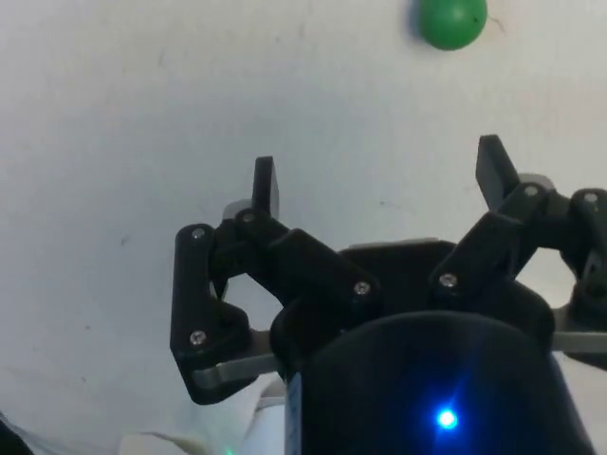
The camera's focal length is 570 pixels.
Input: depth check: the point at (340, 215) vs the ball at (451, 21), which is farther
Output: the point at (340, 215)
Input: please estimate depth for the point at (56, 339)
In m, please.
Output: 0.599 m
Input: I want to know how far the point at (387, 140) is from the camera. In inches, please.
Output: 17.6 in
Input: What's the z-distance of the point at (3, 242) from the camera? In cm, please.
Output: 51.5 cm
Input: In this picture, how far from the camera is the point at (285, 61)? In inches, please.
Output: 16.0 in
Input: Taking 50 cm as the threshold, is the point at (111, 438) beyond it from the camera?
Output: yes
